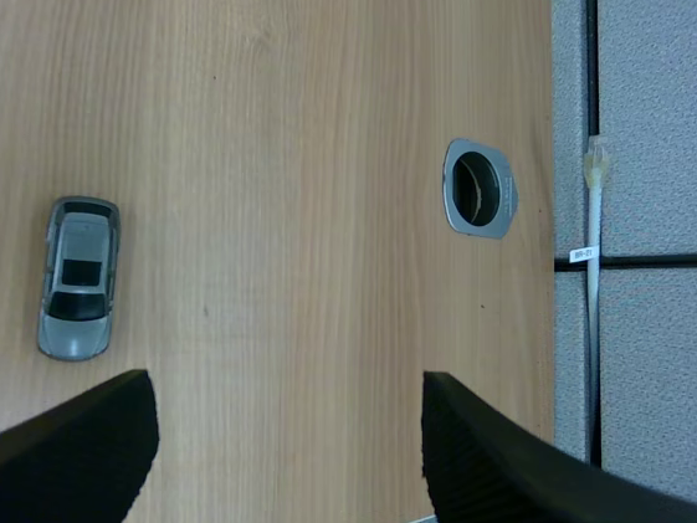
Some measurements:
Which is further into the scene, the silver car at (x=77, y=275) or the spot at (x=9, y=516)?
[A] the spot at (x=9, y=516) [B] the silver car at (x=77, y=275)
B
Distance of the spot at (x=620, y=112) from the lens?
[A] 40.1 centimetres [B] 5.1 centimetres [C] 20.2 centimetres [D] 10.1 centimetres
A
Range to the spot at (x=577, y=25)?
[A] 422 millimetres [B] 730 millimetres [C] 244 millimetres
A
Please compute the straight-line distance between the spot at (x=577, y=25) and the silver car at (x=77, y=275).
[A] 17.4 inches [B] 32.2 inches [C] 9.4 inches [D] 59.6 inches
A
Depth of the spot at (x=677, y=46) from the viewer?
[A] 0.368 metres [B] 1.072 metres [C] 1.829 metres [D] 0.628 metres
A
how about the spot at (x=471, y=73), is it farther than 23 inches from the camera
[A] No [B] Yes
A
